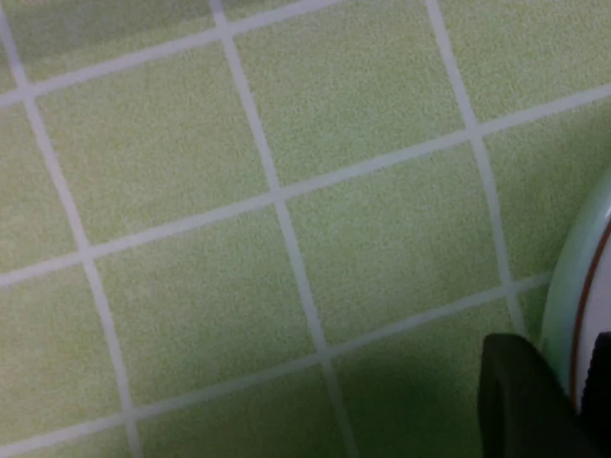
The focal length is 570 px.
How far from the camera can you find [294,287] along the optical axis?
0.13 metres

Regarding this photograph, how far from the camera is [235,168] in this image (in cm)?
12.5

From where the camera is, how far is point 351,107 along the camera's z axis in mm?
124

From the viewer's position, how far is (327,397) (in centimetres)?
12.8

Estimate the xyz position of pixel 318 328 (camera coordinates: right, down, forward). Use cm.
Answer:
(0.3, 2.2, 12.7)

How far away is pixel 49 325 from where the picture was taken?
0.418ft

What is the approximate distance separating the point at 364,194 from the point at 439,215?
17mm

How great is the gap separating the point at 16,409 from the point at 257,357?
53mm

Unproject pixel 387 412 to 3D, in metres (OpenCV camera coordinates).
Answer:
(0.018, 0.041, 0.128)

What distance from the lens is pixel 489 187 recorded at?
0.410ft

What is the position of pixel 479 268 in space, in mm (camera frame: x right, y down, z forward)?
(39, 9, 126)

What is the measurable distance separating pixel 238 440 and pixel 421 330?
4.7 cm

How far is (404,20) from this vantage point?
0.404 feet

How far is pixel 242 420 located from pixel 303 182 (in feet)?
0.18

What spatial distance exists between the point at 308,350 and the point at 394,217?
3.5 centimetres

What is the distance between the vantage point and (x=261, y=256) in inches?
4.96

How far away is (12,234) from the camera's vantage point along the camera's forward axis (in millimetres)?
126

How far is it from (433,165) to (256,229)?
41mm
